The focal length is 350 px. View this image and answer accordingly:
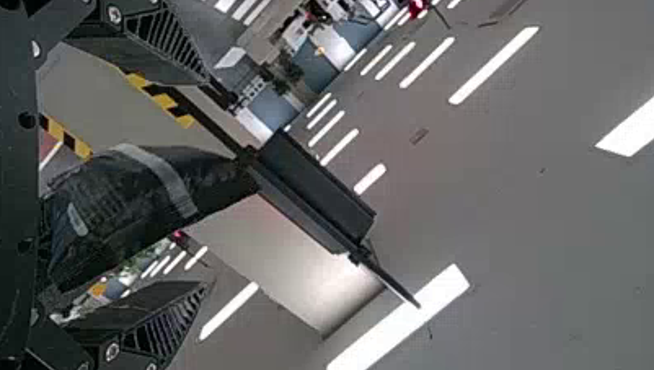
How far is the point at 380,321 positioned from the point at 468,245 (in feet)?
2.715

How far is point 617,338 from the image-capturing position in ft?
4.682

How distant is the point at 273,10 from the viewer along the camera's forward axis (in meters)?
5.323

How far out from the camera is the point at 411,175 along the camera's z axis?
3664 millimetres

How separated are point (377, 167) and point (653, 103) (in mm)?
2771

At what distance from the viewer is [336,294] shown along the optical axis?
2.681 metres

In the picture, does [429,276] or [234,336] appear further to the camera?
[234,336]

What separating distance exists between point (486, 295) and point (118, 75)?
8.146ft

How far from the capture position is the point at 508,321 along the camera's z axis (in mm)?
1822

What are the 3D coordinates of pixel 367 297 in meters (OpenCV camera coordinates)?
(0.316, 0.867, 2.715)

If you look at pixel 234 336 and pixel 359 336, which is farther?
pixel 234 336

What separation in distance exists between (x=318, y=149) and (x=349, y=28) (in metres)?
3.699

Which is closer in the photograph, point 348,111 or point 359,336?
point 359,336

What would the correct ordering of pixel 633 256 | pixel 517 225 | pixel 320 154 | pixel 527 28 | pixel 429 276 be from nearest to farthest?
1. pixel 633 256
2. pixel 517 225
3. pixel 429 276
4. pixel 527 28
5. pixel 320 154

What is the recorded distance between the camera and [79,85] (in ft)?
6.704

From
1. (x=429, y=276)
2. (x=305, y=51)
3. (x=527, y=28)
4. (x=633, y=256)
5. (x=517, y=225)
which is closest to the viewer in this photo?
(x=633, y=256)

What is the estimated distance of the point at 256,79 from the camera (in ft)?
28.847

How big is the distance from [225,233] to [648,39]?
327.4 cm

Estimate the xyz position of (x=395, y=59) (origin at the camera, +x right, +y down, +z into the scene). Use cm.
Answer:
(140.8, -258.0, 717.5)

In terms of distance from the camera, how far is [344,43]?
8.754 meters

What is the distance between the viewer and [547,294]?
1.763 metres

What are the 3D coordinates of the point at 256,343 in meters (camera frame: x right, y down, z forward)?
(-0.705, 1.600, 3.580)

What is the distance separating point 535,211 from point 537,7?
129.91 inches
